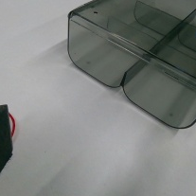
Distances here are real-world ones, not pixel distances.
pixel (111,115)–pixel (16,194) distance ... 8.6 centimetres
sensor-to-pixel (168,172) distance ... 14.1 centimetres
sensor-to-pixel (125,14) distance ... 24.3 centimetres
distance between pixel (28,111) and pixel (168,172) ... 11.0 centimetres
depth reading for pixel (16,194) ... 11.8 centimetres
